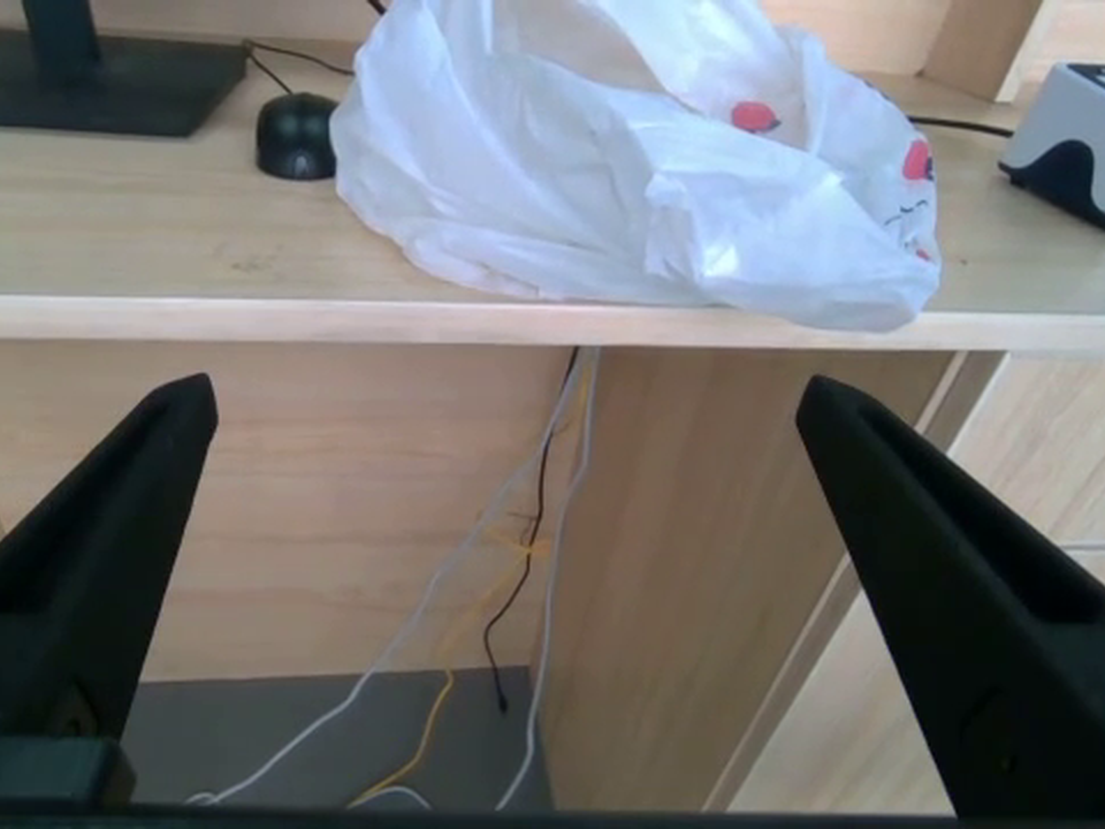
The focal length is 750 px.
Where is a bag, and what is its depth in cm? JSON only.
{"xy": [643, 150], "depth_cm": 21.6}
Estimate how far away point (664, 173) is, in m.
0.21
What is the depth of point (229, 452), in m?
0.87
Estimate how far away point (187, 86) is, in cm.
47.3
